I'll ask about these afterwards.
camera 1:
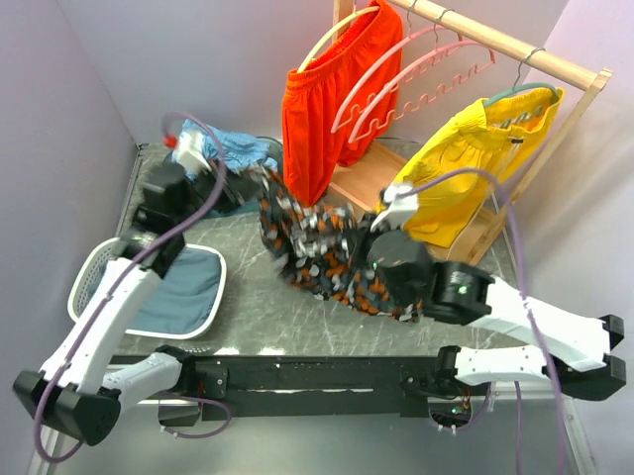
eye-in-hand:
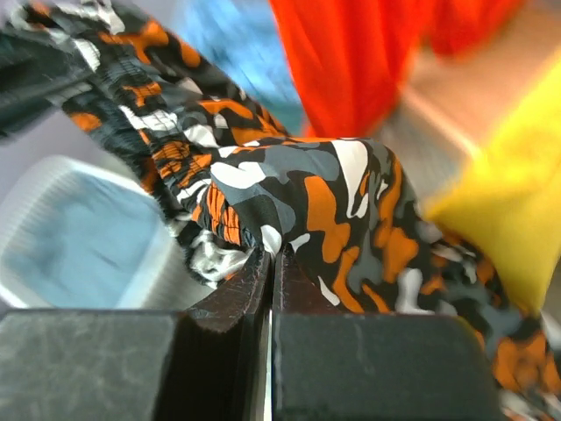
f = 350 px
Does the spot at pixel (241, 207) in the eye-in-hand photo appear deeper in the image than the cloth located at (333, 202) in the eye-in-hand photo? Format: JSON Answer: {"answer": false}
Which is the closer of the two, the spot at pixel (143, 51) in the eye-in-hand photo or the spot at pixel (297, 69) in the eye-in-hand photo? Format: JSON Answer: {"answer": "spot at pixel (143, 51) in the eye-in-hand photo"}
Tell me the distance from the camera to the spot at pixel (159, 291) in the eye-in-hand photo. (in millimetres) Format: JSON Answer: {"answer_mm": 498}
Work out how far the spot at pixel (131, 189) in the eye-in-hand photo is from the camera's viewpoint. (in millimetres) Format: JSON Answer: {"answer_mm": 562}
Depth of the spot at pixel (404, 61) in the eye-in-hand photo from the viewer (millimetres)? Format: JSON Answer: {"answer_mm": 460}
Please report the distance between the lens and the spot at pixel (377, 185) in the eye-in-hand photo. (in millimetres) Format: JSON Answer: {"answer_mm": 205}
